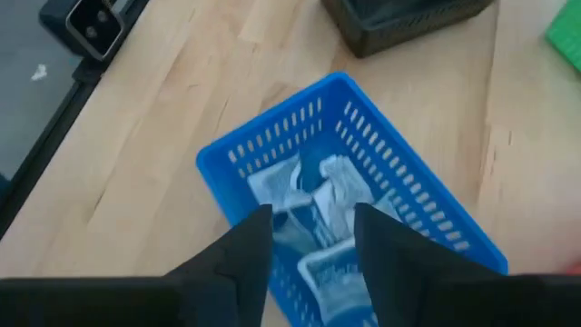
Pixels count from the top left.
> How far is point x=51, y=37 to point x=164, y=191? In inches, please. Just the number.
7.6
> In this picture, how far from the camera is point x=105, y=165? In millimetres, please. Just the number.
241
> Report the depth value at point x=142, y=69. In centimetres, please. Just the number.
27.0
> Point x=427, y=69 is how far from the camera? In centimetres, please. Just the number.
26.2
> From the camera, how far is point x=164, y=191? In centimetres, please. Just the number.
23.4
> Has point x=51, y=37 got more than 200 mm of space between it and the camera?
Yes
